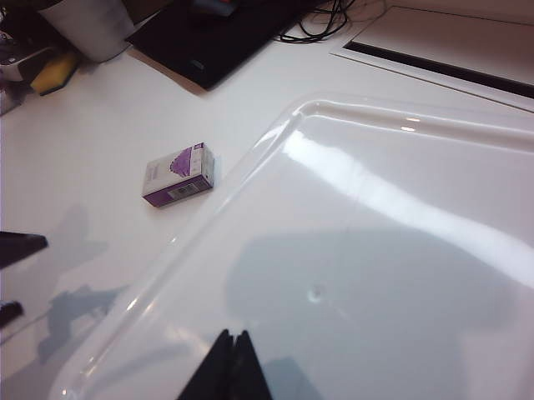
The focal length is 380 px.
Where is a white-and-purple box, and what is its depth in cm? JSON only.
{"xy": [175, 177], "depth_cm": 40.4}
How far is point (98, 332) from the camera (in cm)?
35.0
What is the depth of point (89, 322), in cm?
36.2
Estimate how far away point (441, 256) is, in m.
0.273
